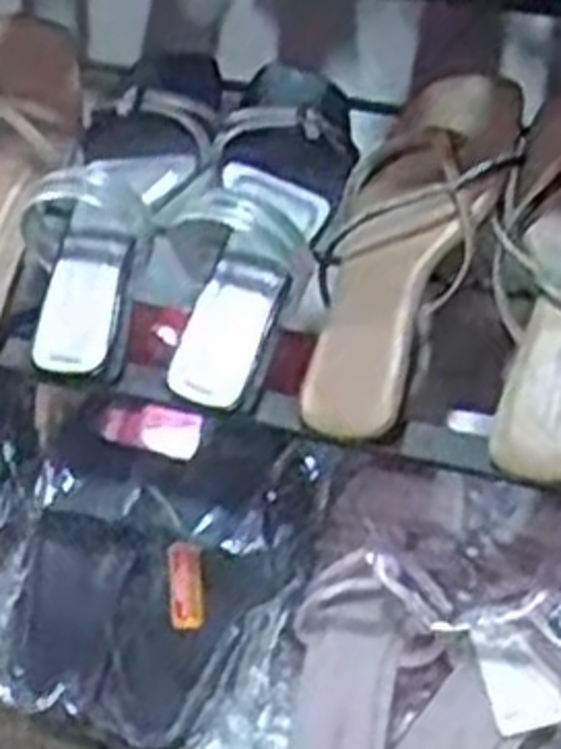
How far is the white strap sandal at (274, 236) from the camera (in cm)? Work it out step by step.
Opposite edges: (320, 74), (178, 396)
Actual size ≈ 21.6 cm
Size in the image = √((320 - 178)² + (396 - 74)²) = 352 px
Focal length ≈ 1370 px
Depth = focal length · actual size / size in the image = 1370 · 21.6 / 352 = 84.1 cm
